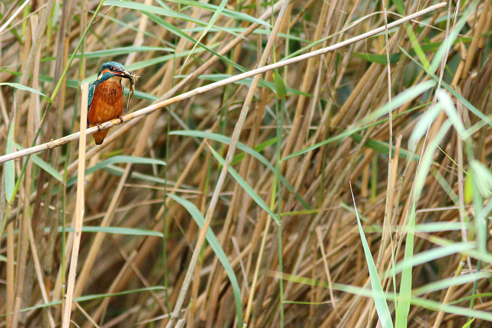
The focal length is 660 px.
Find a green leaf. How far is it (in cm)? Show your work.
Location: (217, 253)
Edge pixels: (170, 193), (242, 325)
Apparent span = sqrt((242 - 170)^2 + (325 - 193)^2) = 150 px
True span: about 23.4 cm
Depth = focal length * true span / apparent span = 660 * 23.4 / 150 = 103.0 cm
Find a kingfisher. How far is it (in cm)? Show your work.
Location: (106, 98)
Edge pixels: (96, 143), (114, 61)
Apparent span = sqrt((114 - 96)^2 + (143 - 61)^2) = 84 px
True span: about 13.7 cm
Depth = focal length * true span / apparent span = 660 * 13.7 / 84 = 107.6 cm
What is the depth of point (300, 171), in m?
1.169
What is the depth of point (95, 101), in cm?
108.0
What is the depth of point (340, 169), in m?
1.190
